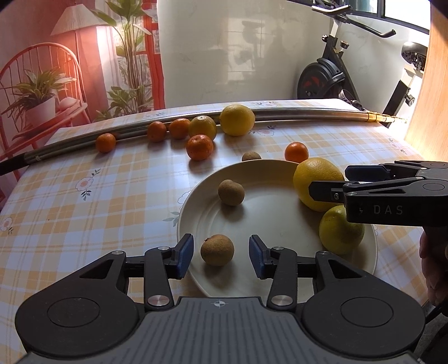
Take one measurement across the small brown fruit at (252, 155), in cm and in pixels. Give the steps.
Physical span ≈ 2.3 cm
Endpoints: (242, 157), (259, 154)
Span in pixels = √((259 - 242)² + (157 - 154)²) = 17 px
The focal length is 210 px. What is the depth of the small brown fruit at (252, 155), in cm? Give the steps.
Distance from the camera = focal length · physical span / span in pixels = 210 · 2.3 / 17 = 28.4 cm
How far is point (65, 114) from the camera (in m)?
0.66
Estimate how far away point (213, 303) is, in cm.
6.0
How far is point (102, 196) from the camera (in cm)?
24.9
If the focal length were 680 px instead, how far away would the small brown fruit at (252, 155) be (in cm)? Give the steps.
Distance from the camera = focal length · physical span / span in pixels = 680 · 2.3 / 17 = 92.0 cm
